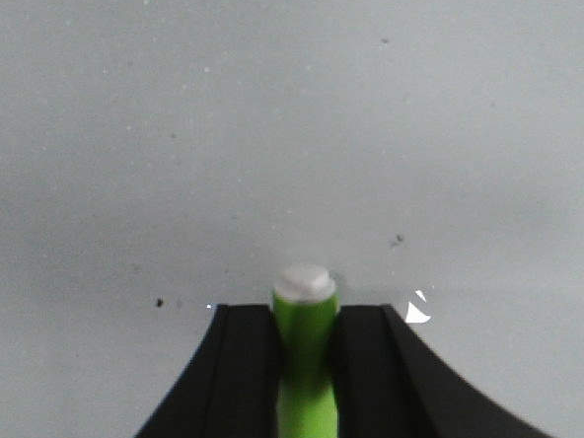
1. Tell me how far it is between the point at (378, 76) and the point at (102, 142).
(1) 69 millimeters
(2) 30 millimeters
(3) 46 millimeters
1
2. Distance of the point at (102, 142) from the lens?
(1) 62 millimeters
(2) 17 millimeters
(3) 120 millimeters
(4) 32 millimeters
3
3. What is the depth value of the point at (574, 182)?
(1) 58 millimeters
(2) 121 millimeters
2
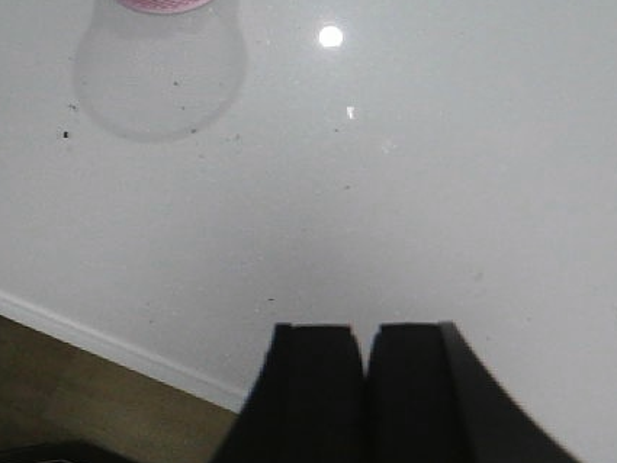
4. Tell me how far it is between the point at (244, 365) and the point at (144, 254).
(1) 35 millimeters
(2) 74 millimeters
2
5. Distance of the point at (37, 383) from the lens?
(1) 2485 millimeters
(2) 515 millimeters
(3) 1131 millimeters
3
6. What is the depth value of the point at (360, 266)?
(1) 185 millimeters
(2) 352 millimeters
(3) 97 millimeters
2
